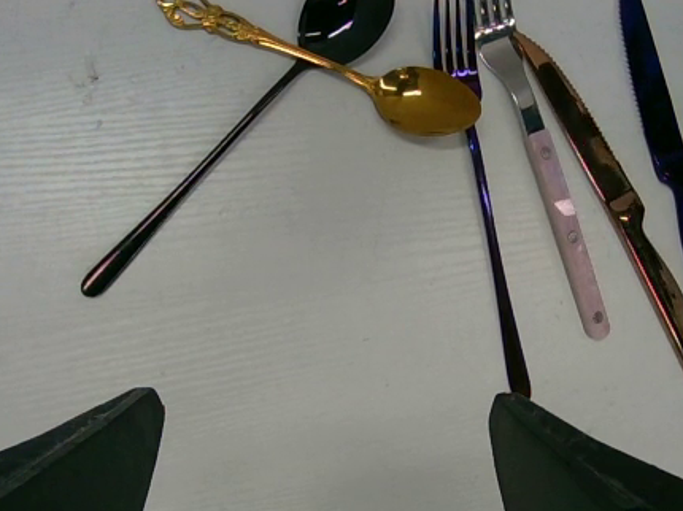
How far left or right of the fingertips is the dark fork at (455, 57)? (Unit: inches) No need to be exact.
right by 2 inches
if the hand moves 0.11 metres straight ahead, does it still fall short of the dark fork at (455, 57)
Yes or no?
yes
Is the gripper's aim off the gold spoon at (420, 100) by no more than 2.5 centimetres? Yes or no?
no
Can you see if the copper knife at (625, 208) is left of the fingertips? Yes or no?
no
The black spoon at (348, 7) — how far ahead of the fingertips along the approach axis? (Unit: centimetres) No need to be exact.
22 centimetres
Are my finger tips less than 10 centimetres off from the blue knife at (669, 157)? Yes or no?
no
